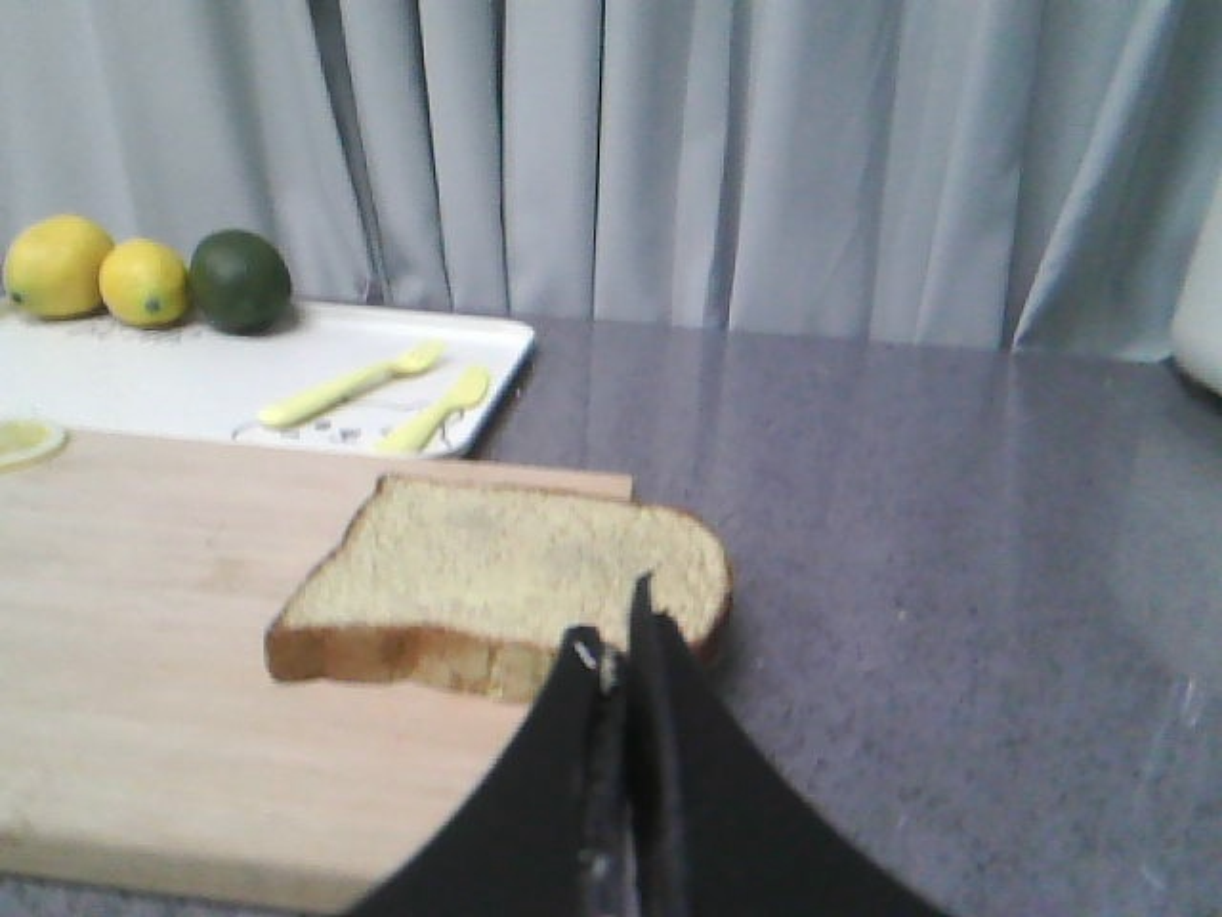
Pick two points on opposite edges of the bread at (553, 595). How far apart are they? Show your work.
Actual size ≈ 13.9 cm
Opposite edges: (310, 574), (726, 611)
Size in the image = √((726 − 310)² + (611 − 574)²) = 418 px
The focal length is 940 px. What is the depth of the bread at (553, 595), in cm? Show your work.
Distance from the camera = focal length × actual size / size in the image = 940 × 13.9 / 418 = 31.3 cm
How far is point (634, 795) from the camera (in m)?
0.096
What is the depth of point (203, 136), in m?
0.748
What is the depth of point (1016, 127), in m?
0.664
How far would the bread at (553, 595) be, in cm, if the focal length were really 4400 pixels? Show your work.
Distance from the camera = focal length × actual size / size in the image = 4400 × 13.9 / 418 = 146.3 cm
